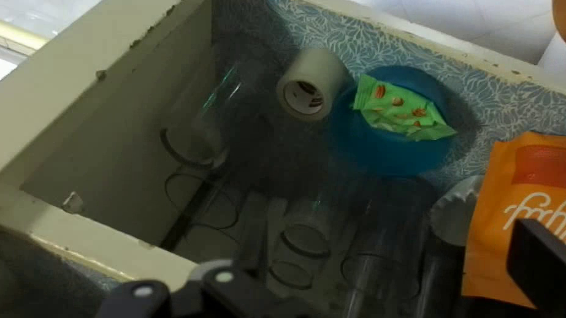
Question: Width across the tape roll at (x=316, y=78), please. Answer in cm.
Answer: Width-wise, the tape roll at (x=316, y=78) comes in at 7.5 centimetres.

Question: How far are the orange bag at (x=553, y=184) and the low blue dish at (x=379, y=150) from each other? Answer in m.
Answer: Straight-line distance, the orange bag at (x=553, y=184) to the low blue dish at (x=379, y=150): 0.161 metres.

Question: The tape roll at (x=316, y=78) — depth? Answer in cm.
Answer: The camera sees the tape roll at (x=316, y=78) at a depth of 42.7 centimetres.

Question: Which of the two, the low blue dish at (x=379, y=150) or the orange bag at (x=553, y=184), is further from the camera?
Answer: Ranking the low blue dish at (x=379, y=150) and the orange bag at (x=553, y=184) by depth, the farther comes out as the low blue dish.

